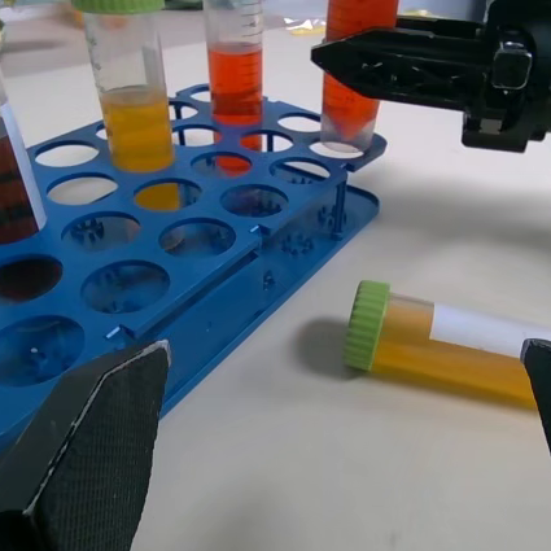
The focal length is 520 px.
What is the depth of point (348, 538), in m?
0.153
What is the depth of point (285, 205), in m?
0.218
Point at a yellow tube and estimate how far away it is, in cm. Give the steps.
Location: (459, 350)
Endpoints: (504, 401), (523, 323)
Size in the image = sqrt((523 - 504)^2 + (401 - 323)^2) = 80 px
Physical size ≈ 3.1 cm
Depth = focal length * physical size / size in the image = 520 * 3.1 / 80 = 20.1 cm
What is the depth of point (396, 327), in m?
0.190
